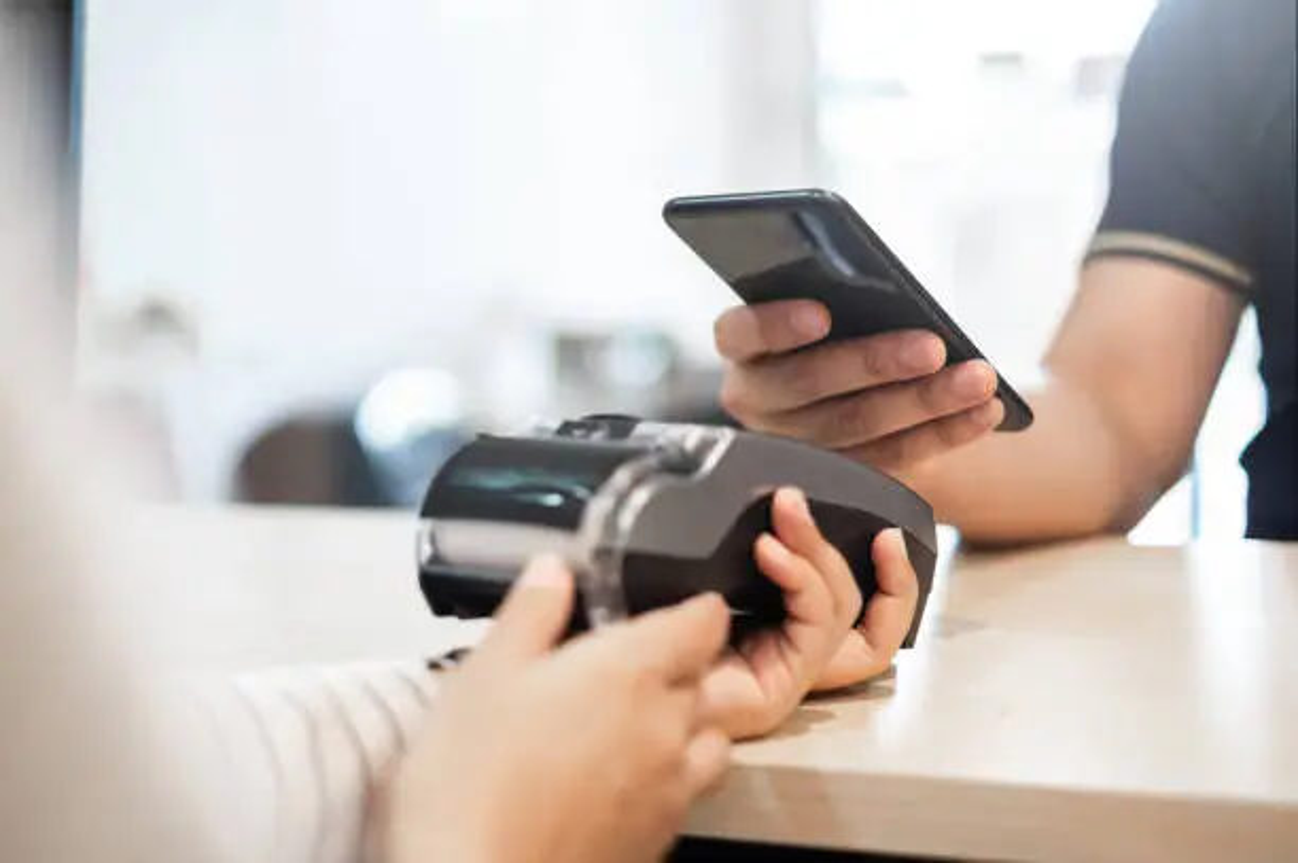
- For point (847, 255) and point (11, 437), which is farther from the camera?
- Point (847, 255).
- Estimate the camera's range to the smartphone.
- 73.8 cm.
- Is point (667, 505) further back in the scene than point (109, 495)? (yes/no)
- Yes.
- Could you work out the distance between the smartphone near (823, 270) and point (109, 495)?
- 29.8 cm.
